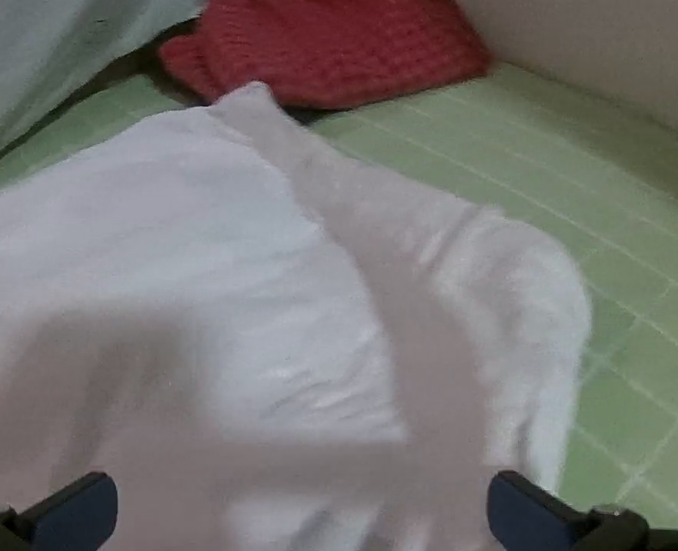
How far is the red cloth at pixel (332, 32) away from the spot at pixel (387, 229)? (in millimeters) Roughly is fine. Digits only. 276
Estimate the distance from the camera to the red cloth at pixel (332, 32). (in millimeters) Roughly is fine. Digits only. 479
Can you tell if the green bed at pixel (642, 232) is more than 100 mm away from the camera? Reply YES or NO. YES
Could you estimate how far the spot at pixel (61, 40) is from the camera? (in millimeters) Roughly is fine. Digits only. 462
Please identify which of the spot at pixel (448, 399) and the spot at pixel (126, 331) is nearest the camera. spot at pixel (448, 399)
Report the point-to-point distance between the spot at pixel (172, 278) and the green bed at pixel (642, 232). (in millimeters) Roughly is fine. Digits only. 265
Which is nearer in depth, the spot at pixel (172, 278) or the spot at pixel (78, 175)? spot at pixel (172, 278)
